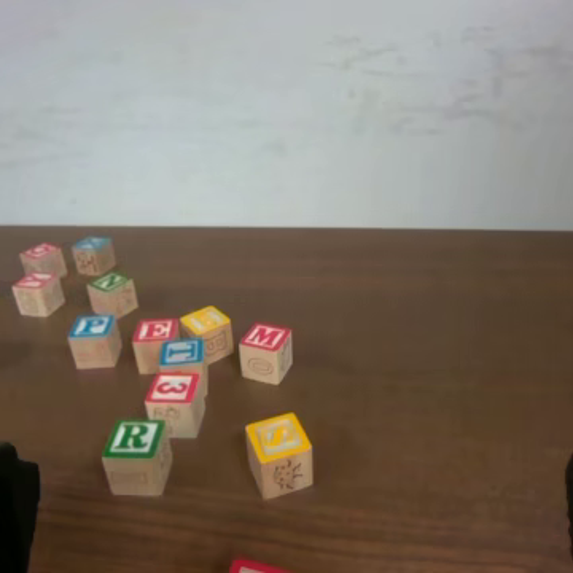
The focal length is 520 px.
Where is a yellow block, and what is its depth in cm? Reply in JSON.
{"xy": [277, 438], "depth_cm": 29.2}
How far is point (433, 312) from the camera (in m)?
0.457
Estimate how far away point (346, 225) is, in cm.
62.6
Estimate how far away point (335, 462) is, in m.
0.314
